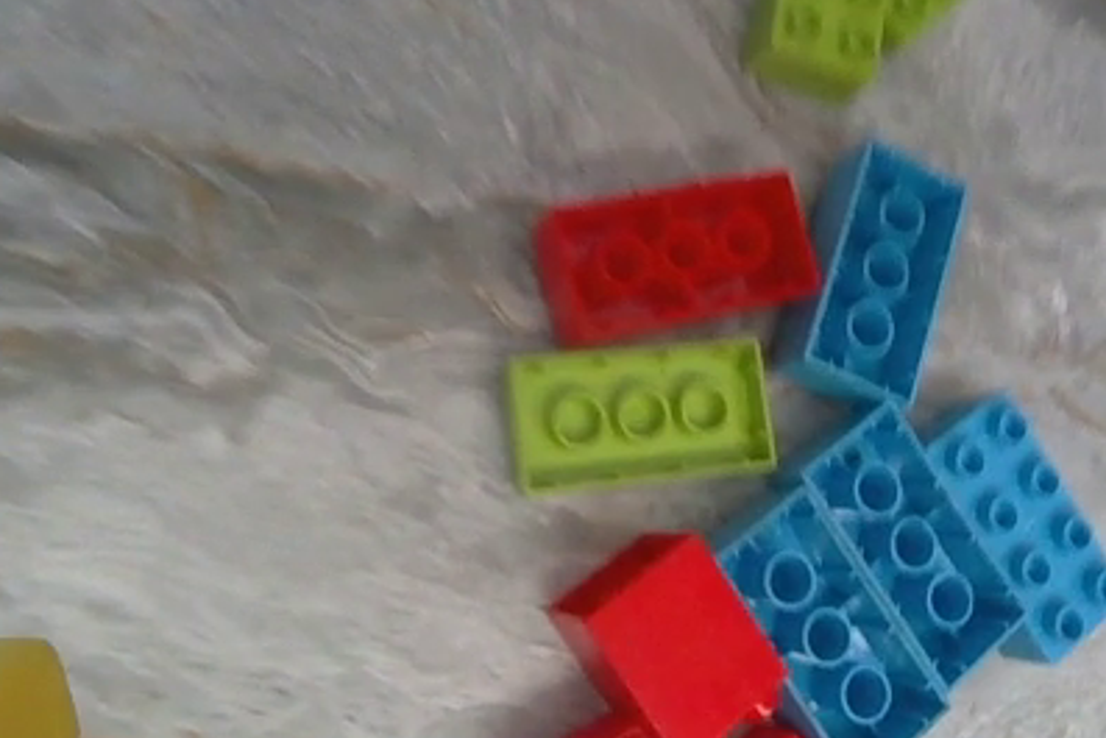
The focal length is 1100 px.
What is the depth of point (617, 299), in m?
0.259
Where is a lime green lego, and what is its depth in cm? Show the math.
Position in the image: (603, 416)
Edge pixels: (635, 350), (647, 480)
Span in the image = √((647 − 635)² + (480 − 350)²) = 131 px
Real span ≈ 3.2 cm
Distance from the camera = focal length × real span ÷ span in the image = 1100 × 3.2 ÷ 131 = 26.9 cm
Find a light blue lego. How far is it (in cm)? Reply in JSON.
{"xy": [865, 694], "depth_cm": 25.9}
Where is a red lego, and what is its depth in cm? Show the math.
Position in the image: (658, 260)
Edge pixels: (545, 283), (806, 227)
Span in the image = √((806 − 545)² + (283 − 227)²) = 267 px
Real span ≈ 6.7 cm
Distance from the camera = focal length × real span ÷ span in the image = 1100 × 6.7 ÷ 267 = 27.6 cm
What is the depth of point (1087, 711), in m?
0.294
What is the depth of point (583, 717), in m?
0.254
